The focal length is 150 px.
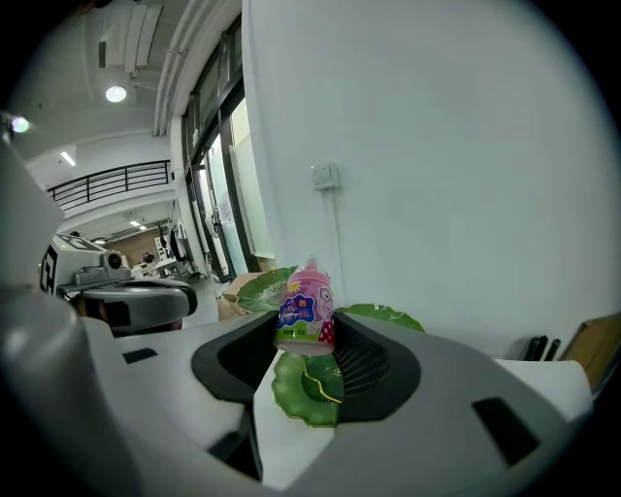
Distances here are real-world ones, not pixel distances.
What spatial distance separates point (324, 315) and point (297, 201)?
1.852 feet

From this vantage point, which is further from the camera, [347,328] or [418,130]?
[418,130]

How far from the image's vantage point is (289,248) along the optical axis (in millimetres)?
711

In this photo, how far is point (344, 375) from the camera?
0.247ft

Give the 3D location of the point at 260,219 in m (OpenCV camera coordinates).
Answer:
(-0.457, -0.239, 1.396)

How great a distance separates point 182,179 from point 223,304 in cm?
404.3

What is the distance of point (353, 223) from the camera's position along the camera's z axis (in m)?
0.482

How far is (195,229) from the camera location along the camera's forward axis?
3.304 metres

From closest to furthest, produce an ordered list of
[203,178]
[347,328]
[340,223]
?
1. [347,328]
2. [340,223]
3. [203,178]

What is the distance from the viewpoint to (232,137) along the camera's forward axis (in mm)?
1367

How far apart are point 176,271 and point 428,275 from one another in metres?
3.940

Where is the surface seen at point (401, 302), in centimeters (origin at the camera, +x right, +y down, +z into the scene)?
(32.7, 20.3, 43.5)

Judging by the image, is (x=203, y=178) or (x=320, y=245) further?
(x=203, y=178)

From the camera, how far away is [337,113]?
0.387 meters

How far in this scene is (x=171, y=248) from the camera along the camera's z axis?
2.945 metres

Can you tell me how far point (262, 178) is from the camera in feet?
2.182

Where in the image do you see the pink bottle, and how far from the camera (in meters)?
(305,309), 0.086 meters

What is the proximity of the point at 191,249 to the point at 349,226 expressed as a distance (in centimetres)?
416.8
